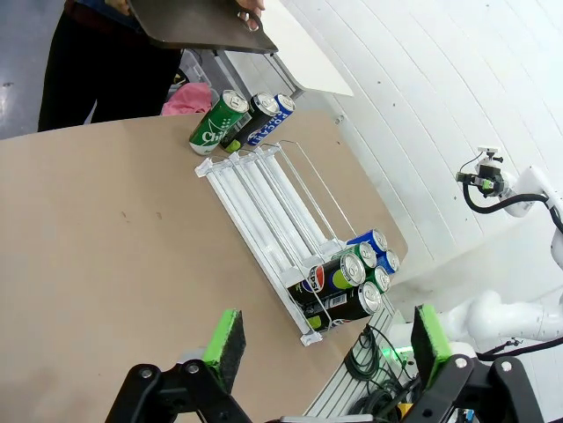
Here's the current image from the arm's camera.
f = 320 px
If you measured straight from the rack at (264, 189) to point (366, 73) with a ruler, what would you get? 1.4 meters
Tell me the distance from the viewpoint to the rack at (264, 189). 0.7 meters
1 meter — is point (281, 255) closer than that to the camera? yes
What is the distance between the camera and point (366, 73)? 1.7 meters
